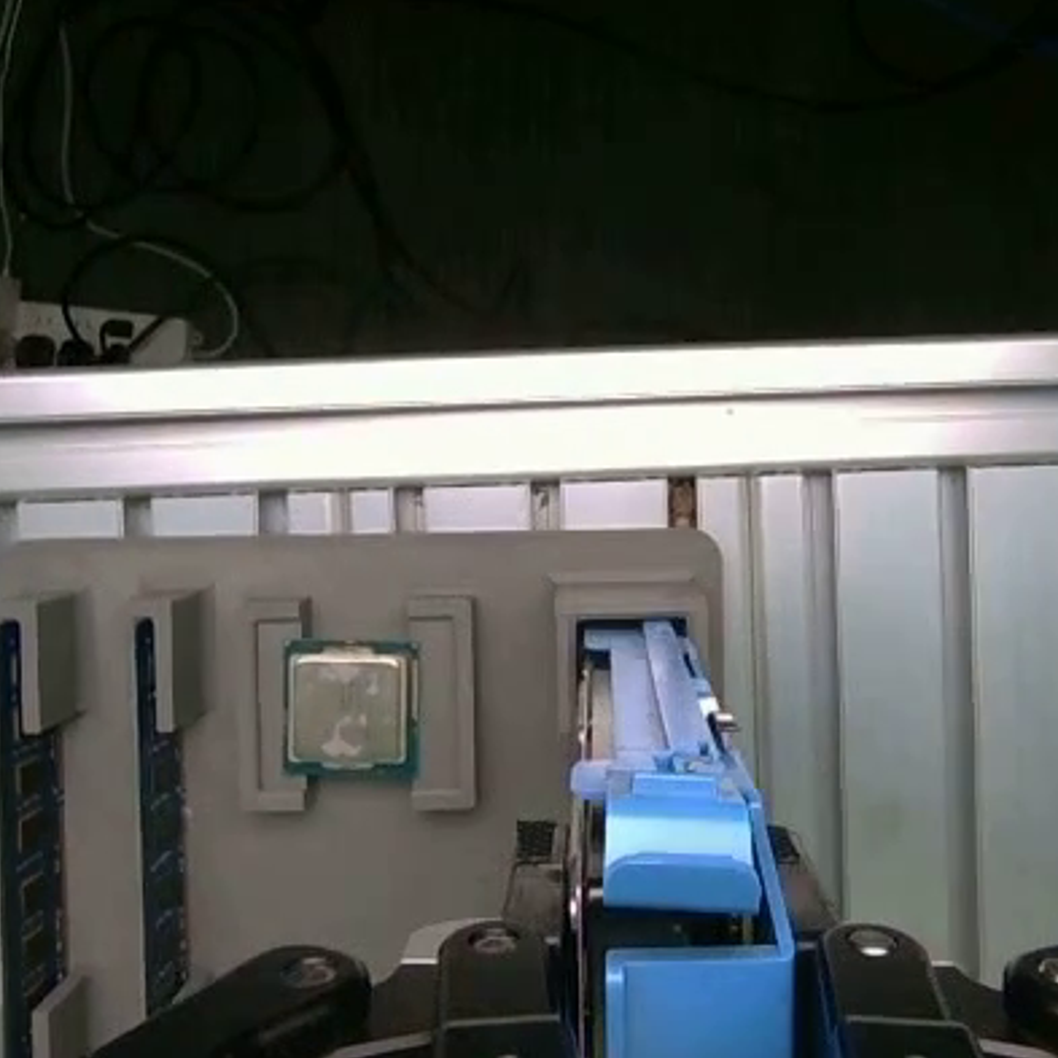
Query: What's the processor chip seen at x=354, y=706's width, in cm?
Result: Probably around 3.6 cm.
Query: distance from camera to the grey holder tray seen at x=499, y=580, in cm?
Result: About 30.3 cm from the camera.
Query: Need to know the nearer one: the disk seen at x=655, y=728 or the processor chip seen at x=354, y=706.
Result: The disk is closer to the camera.
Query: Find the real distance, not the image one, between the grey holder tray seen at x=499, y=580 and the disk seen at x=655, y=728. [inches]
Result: ~5.2 in
